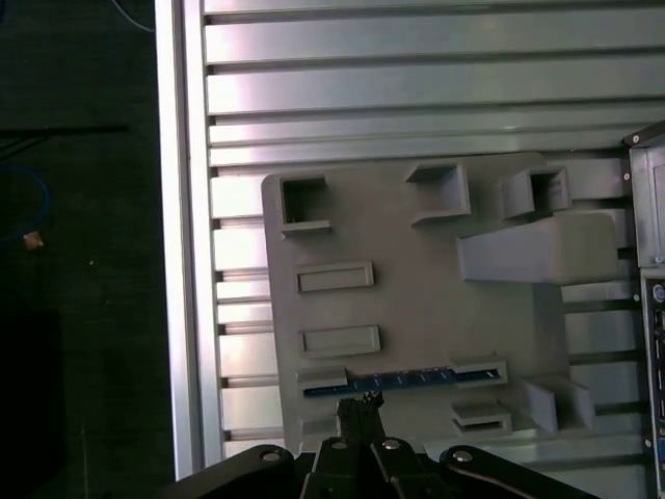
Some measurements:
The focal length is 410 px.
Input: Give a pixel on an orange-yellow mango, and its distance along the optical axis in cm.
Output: I don't see any orange-yellow mango in this image.
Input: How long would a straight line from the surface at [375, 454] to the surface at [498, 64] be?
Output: About 31.2 centimetres.
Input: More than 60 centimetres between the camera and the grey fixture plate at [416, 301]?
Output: No.
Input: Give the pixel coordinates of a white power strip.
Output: I don't see any white power strip in this image.
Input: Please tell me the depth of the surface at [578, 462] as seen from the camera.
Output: About 31.3 centimetres.
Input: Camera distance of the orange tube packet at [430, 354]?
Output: There isn't an orange tube packet in this view.
